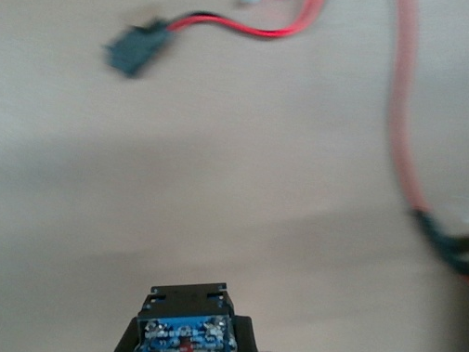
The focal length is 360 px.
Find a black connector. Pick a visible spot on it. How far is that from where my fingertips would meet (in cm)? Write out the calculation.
Where the fingertips would meet: pixel (191, 337), depth ≈ 16.4 cm
Black connector: pixel (139, 44), depth ≈ 19.6 cm
Ahead = object depth - fingertip depth = 19.6 - 16.4 = 3.2 cm
Right of the fingertips ≈ -3.0 cm
Down from the fingertips ≈ -14.8 cm
Straight-line distance = √(ahead² + right² + down²) = √(3.2² + (-3.0)² + (-14.8)²) = 15.4 cm
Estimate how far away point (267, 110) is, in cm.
22.1
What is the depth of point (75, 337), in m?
0.262
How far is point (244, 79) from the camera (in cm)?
21.5
